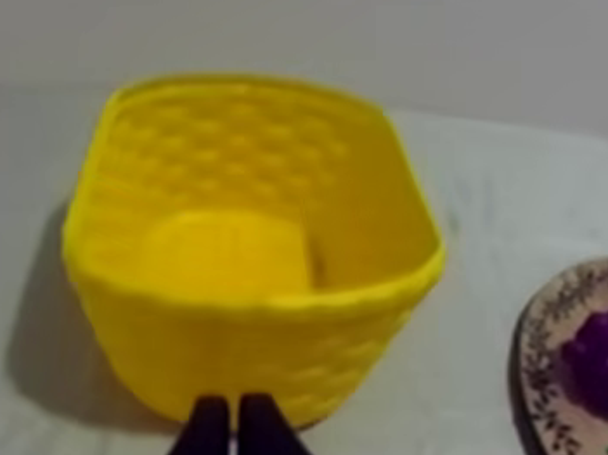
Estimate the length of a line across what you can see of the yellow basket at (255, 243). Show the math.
True span ≈ 18.3 cm
Opposite edges: (65, 241), (442, 258)
Span in pixels = √((442 − 65)² + (258 − 241)²) = 377 px
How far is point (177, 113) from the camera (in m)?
0.469
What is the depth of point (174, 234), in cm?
50.4
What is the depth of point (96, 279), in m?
0.301
